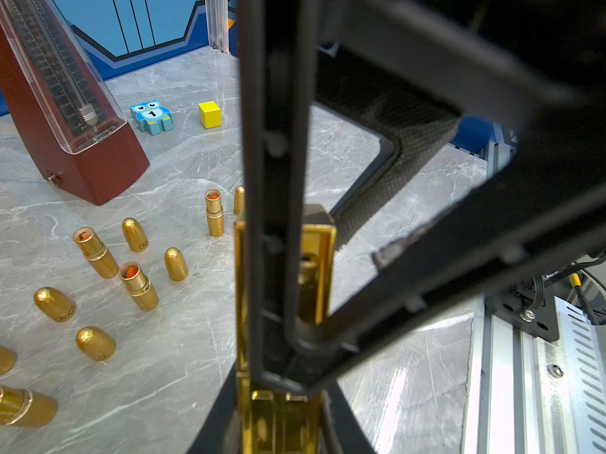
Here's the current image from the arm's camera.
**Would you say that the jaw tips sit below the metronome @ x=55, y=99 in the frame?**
Yes.

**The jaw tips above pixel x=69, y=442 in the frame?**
Yes.

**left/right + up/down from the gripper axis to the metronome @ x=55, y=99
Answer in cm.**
Move 22.3 centimeters to the left and 7.5 centimeters up.

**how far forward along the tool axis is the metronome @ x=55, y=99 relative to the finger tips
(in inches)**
I'd say 8.4 inches.

